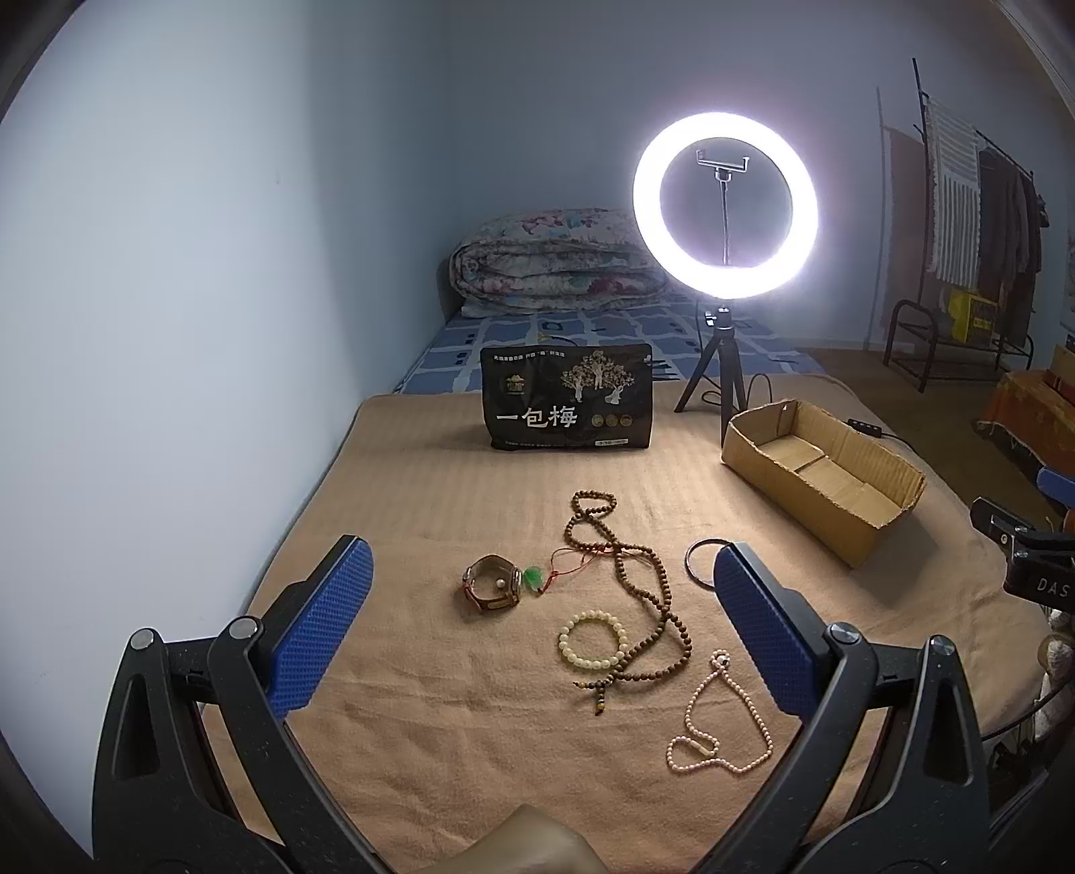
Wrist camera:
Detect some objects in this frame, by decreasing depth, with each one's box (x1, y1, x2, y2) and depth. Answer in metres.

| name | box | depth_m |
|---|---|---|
| black food package | [480, 344, 652, 450] | 0.568 |
| ring light | [634, 112, 818, 299] | 0.505 |
| brown wooden bead necklace | [564, 490, 692, 714] | 0.480 |
| cardboard box | [722, 400, 925, 567] | 0.447 |
| brown bracelet | [462, 555, 522, 611] | 0.357 |
| pink pearl necklace | [666, 649, 774, 774] | 0.222 |

